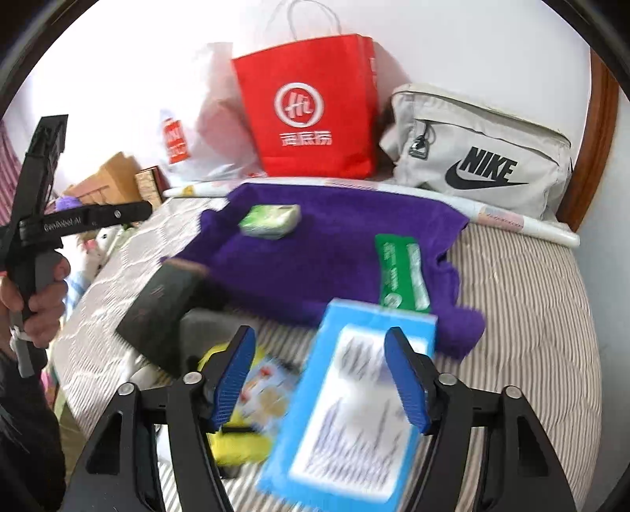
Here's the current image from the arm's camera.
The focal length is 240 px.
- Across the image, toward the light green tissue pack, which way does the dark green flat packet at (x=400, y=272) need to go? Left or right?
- left
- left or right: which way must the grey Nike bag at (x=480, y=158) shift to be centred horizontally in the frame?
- left
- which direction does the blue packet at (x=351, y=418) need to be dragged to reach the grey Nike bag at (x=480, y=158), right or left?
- right
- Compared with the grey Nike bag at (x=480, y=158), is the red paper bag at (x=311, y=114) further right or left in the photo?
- left
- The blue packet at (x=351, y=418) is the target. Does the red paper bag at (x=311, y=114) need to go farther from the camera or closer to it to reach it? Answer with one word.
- closer
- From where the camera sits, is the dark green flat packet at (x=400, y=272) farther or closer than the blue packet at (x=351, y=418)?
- farther
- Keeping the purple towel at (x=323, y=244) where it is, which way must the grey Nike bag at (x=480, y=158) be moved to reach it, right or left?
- left
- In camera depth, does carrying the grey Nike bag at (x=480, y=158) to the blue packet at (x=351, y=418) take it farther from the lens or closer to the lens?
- closer
